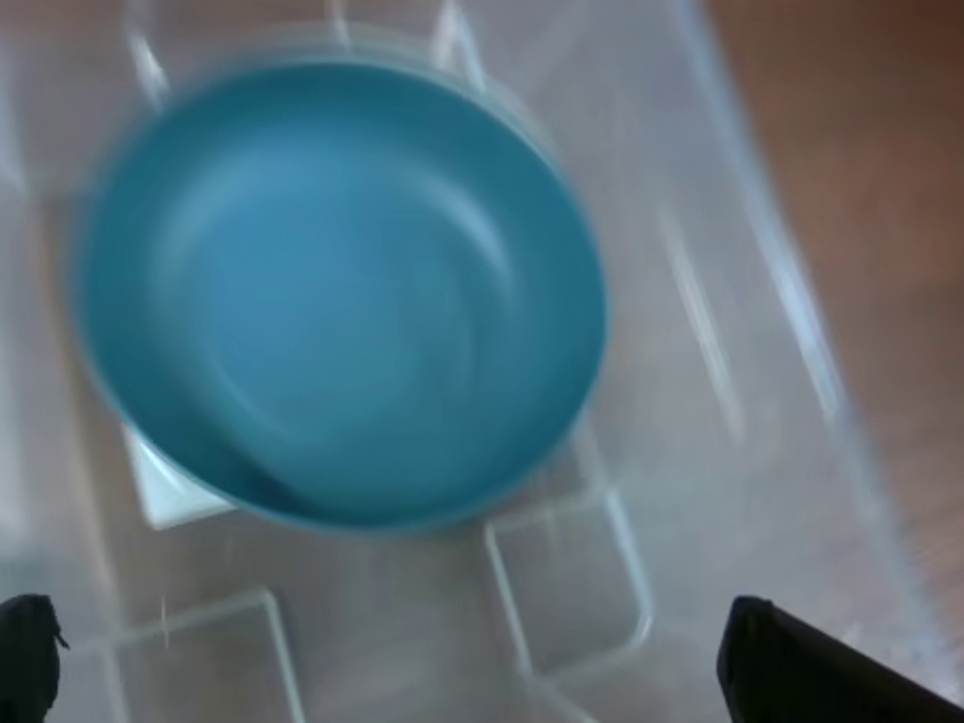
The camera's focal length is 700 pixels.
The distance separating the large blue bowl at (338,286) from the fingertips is 224 mm.
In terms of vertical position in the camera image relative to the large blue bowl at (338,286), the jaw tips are further down.
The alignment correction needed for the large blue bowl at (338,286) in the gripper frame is 25 mm to the left and 23 mm down.
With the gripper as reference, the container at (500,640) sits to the right.
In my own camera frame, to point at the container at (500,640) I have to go down.
